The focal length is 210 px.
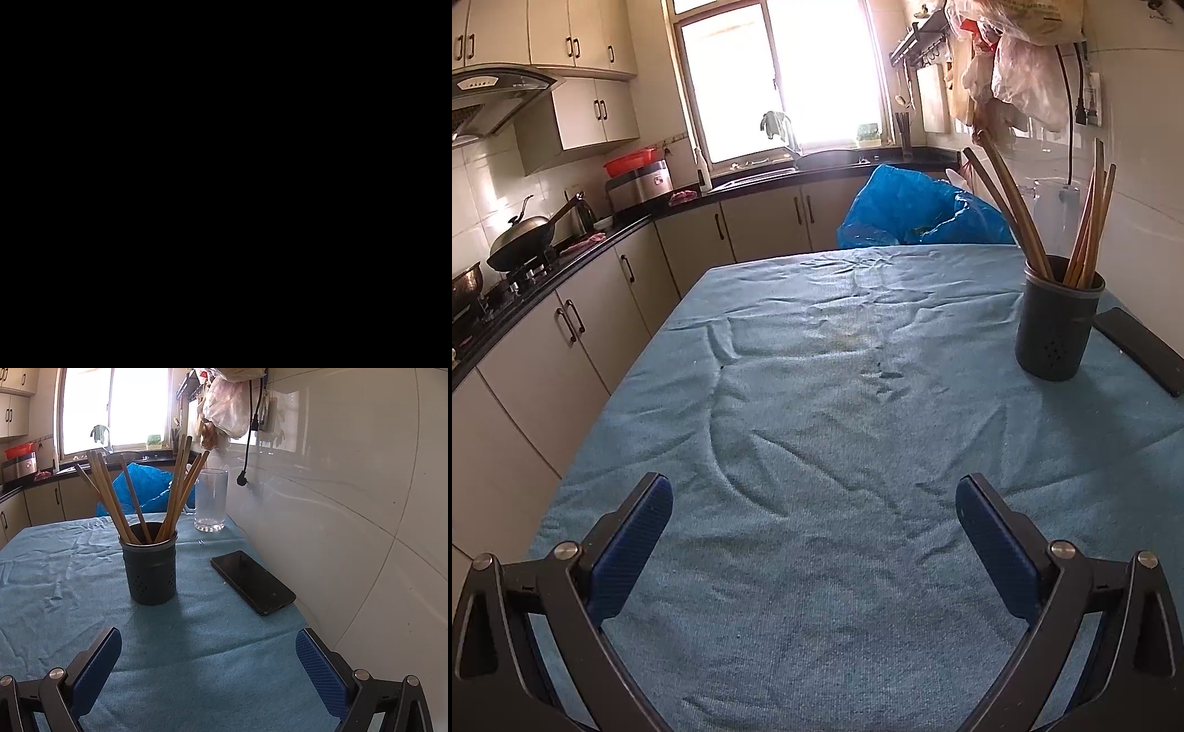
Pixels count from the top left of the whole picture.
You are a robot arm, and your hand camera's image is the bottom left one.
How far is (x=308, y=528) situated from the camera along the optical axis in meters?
0.457

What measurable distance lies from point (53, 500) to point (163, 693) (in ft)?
5.486

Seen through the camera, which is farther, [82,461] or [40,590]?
[82,461]

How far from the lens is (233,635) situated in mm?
259

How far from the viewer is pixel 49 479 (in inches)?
43.39

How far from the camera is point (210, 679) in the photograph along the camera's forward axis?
0.199 meters

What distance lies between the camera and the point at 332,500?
1.237ft

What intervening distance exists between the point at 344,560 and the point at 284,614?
0.172 metres

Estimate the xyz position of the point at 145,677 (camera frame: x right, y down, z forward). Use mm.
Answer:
(-84, 138, 188)

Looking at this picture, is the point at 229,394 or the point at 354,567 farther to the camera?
the point at 229,394

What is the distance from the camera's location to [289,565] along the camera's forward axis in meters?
0.538

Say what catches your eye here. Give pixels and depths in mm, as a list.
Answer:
- perforated holder (151, 567): 259 mm
- flat black phone (251, 581): 355 mm

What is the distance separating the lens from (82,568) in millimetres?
338

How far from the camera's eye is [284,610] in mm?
311

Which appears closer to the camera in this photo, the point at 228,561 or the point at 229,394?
the point at 228,561

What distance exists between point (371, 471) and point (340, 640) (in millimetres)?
327

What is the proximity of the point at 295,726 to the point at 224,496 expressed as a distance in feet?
1.590

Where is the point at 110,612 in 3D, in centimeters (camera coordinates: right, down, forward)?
(-16.3, 8.8, 26.4)
